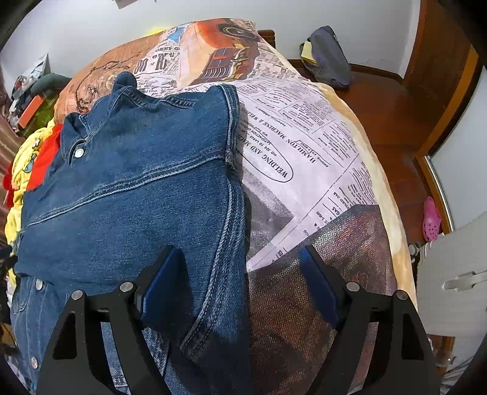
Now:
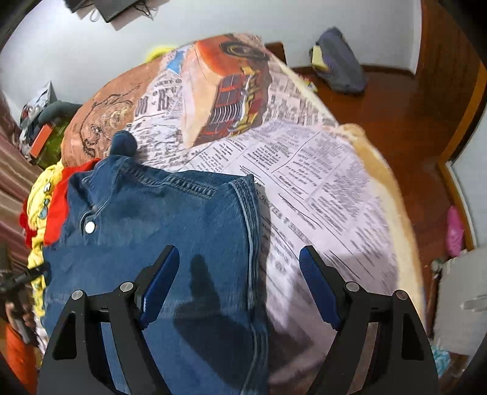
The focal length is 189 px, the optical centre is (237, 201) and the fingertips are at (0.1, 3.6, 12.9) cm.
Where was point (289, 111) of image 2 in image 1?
[270, 73]
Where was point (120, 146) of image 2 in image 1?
[123, 81]
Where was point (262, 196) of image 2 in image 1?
[243, 108]
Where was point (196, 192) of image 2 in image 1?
[187, 106]
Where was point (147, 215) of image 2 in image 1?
[139, 129]
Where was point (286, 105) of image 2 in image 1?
[268, 70]
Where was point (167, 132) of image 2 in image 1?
[164, 81]
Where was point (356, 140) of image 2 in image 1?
[326, 91]
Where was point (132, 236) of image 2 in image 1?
[122, 148]
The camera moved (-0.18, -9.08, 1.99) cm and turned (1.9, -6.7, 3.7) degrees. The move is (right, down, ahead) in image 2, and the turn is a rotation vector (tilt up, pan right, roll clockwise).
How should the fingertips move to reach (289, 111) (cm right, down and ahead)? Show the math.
Match in image 1: (270, 73)
Lens distortion: too large to triangulate
Estimated depth ≈ 27.4 cm
Right of the camera ≈ 8.4 cm
Down from the camera ≈ -14.6 cm
Offset = (right, down, depth) − fingertips = (8.4, -14.6, 27.4) − (0.1, 3.6, 12.9) = (8.3, -18.2, 14.5) cm
Is that point where the fingertips would close? no
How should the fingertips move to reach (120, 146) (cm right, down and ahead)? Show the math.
Match in image 1: (123, 81)
Lens distortion: too large to triangulate
Estimated depth ≈ 20.8 cm
Right of the camera ≈ -15.5 cm
Down from the camera ≈ -7.3 cm
Offset = (right, down, depth) − fingertips = (-15.5, -7.3, 20.8) − (0.1, 3.6, 12.9) = (-15.6, -10.9, 7.9) cm
Is that point where the fingertips would close? no
